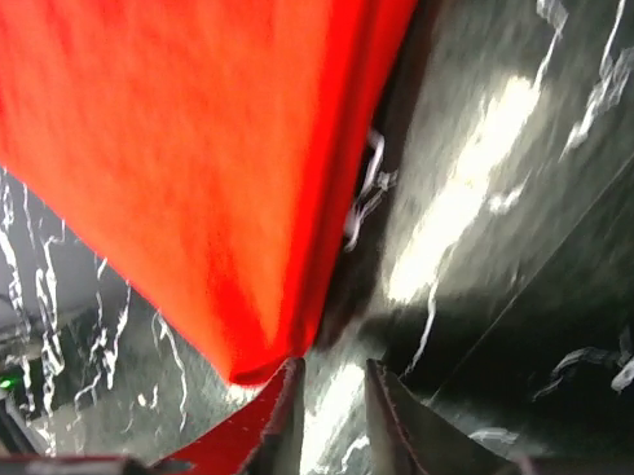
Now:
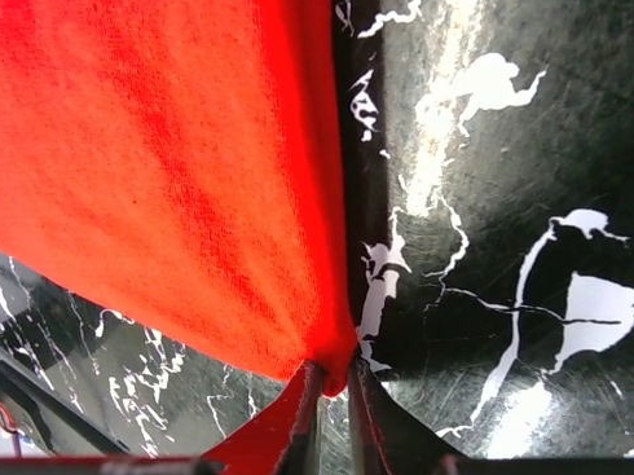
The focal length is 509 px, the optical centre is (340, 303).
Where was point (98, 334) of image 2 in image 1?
hidden
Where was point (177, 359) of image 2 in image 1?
out of view
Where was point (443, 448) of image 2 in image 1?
on the gripper
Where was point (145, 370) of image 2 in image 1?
out of view
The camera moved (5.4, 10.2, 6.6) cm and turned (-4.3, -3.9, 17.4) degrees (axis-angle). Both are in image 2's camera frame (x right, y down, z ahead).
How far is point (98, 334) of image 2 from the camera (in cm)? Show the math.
Same point in image 1: hidden, so can't triangulate
Estimated depth ≈ 25.6 cm
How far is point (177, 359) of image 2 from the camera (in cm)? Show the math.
Same point in image 1: out of view, so can't triangulate
Estimated depth ≈ 21.8 cm
